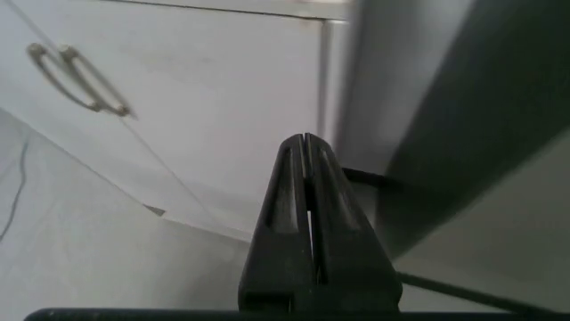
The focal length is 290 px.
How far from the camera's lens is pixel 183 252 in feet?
3.063

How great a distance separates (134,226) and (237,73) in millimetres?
917

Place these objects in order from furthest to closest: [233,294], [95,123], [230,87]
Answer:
1. [233,294]
2. [95,123]
3. [230,87]

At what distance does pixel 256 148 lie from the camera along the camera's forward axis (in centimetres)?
43.3

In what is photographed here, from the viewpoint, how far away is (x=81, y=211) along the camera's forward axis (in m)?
1.081

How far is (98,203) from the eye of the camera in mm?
1085

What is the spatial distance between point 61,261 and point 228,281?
1.995ft

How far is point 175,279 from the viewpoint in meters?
0.906

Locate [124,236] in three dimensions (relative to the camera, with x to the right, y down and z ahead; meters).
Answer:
(-0.549, 0.266, 1.002)

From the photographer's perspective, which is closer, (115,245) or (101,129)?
(101,129)

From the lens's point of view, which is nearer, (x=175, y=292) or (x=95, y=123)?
(x=95, y=123)

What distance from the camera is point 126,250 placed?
976mm

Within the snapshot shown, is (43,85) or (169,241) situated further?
(169,241)

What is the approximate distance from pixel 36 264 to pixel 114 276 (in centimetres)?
31.5

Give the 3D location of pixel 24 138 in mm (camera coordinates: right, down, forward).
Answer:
(-1154, -93, 1292)

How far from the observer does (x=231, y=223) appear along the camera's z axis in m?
0.834

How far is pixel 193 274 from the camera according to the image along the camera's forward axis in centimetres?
90.5

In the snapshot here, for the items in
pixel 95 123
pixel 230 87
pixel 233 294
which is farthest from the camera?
pixel 233 294

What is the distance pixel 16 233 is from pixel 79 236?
0.921 feet

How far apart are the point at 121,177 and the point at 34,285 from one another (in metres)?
0.614

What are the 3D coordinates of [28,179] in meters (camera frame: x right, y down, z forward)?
(-1.063, 0.084, 1.206)

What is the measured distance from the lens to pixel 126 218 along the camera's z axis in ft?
3.399

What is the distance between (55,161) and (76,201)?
253mm
